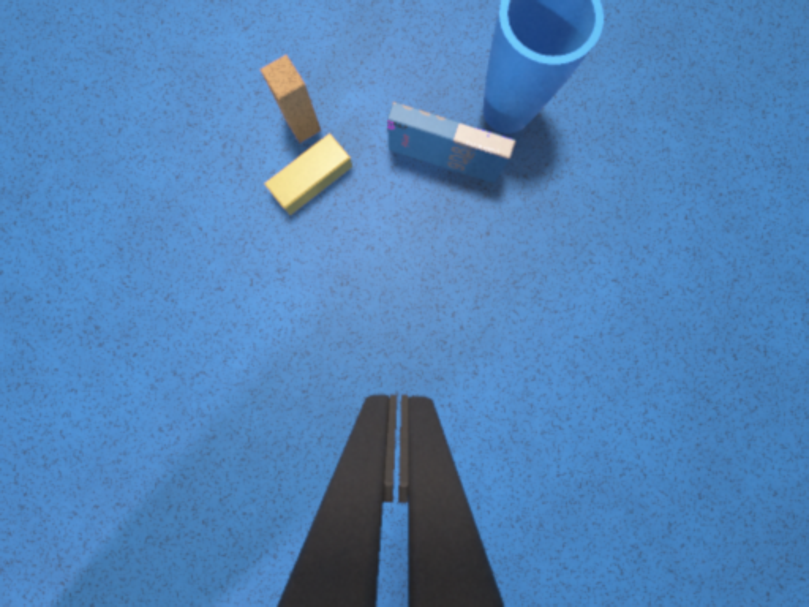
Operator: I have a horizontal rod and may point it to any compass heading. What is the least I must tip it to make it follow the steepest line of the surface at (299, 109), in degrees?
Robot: 90
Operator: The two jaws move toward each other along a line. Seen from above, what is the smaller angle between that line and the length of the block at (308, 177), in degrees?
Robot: 41
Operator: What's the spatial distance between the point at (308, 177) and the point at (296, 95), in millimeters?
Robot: 56
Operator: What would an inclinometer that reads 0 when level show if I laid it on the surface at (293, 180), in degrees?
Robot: 0
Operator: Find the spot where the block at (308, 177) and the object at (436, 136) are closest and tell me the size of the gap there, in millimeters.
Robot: 32
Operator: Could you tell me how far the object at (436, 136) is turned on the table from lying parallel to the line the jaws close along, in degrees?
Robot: 16
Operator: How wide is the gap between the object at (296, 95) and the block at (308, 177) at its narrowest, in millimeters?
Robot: 15
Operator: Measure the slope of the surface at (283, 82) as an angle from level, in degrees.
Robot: 1
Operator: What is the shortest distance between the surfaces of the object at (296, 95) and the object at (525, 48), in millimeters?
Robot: 125
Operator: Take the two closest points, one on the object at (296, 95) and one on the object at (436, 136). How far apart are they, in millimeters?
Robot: 57
